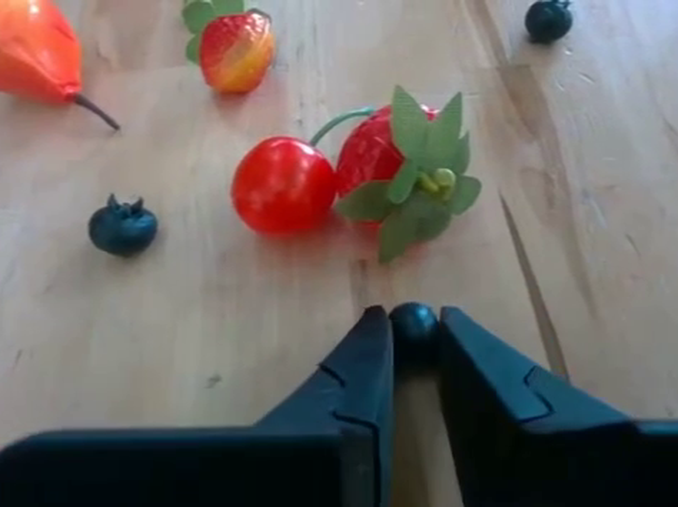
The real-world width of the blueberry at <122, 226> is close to 1.4 cm.
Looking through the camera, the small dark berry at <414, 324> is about 10.4 cm away.
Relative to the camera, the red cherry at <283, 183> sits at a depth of 11.1 cm.
